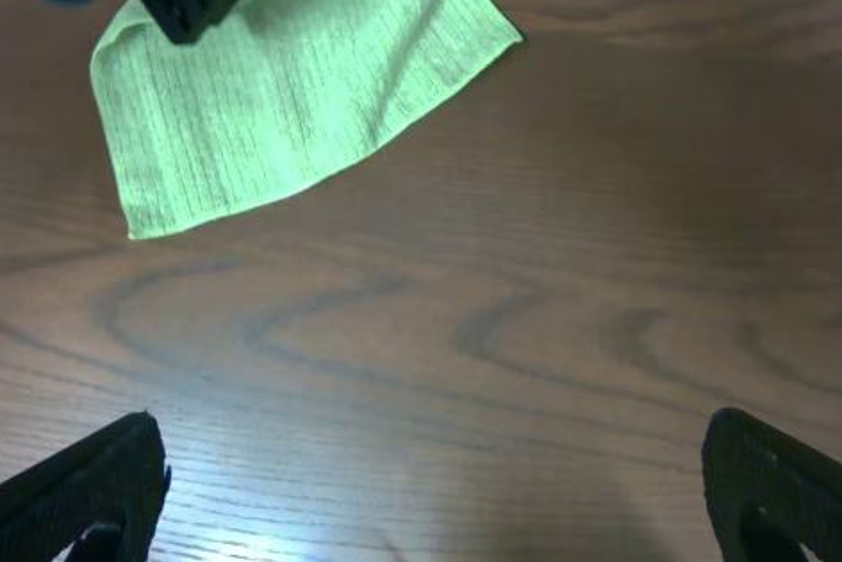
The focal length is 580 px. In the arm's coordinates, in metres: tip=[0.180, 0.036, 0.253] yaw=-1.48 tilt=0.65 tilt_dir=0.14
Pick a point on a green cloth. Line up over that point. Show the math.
Green cloth: at (361, 34)
Spot straight below the gripper: (440, 397)
Error right in the picture: about -0.055 m
Error up in the picture: about 0.242 m
Picture right, in the arm's axes = (cos(yaw), sin(yaw)) = (cos(-1.48), sin(-1.48)) = (0.091, -0.996)
Picture up, in the arm's axes = (-sin(yaw), cos(yaw)) = (0.996, 0.091)
Move = error right * picture right + error up * picture up = -0.055 * (0.091, -0.996) + 0.242 * (0.996, 0.091) = (0.236, 0.077) m
Goal = tip + move = (0.180, 0.036) + (0.236, 0.077) = (0.416, 0.113) m
Length of the move = sqrt(0.236^2 + 0.077^2) = 0.248 m
Lined up before moving (within 0.02 m)? 0.248 >= 0.02, so no
